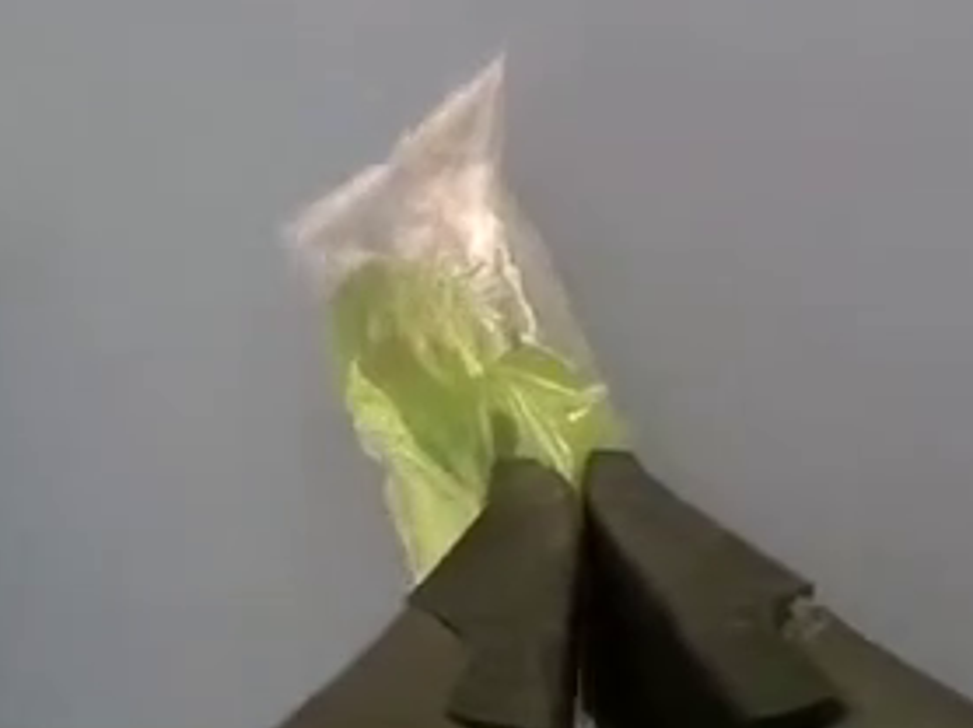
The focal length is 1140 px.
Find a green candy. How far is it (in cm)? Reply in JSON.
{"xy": [449, 362], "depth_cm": 12.8}
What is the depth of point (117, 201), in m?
0.163
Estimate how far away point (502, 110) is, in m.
0.146
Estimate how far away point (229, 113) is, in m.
0.163
